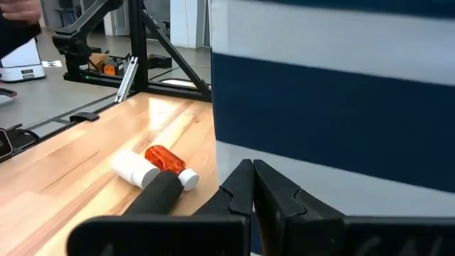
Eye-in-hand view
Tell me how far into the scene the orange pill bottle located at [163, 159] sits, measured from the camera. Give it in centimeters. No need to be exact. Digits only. 37
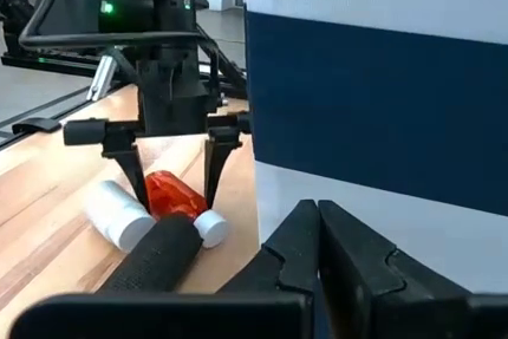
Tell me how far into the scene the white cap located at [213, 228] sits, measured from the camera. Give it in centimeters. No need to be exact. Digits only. 34
